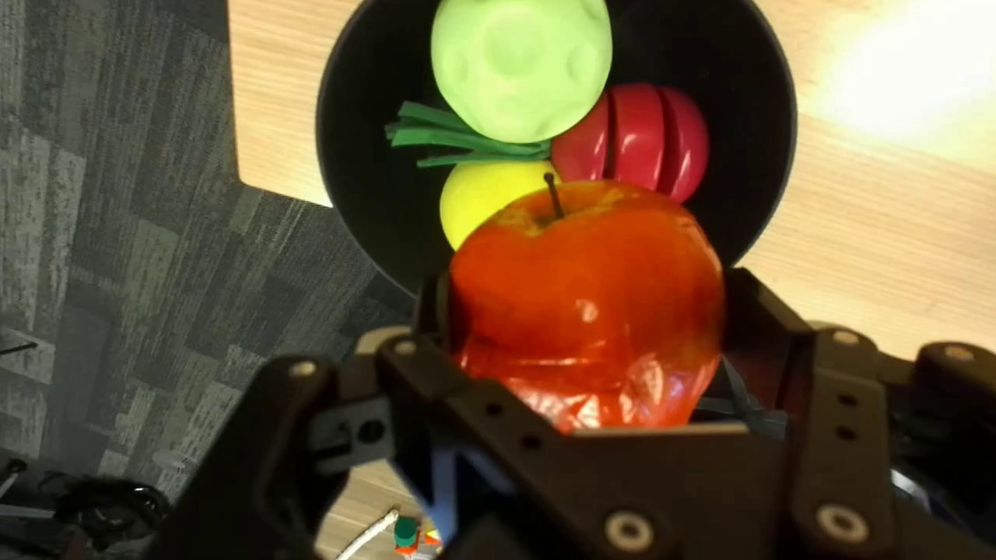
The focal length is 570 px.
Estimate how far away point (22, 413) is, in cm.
191.3
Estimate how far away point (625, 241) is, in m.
0.14
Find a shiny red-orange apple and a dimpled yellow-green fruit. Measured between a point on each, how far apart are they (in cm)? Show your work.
Shiny red-orange apple: at (586, 290), depth: about 12.8 cm
Dimpled yellow-green fruit: at (520, 49), depth: about 16.7 cm
Difference in the image plane: about 7.1 cm
Depth difference = 16.7 - 12.8 = 3.9 cm
Distance = sqrt(difference in the image plane^2 + depth difference^2) = sqrt(7.1^2 + 3.9^2) = 8.1 cm
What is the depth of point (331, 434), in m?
0.10
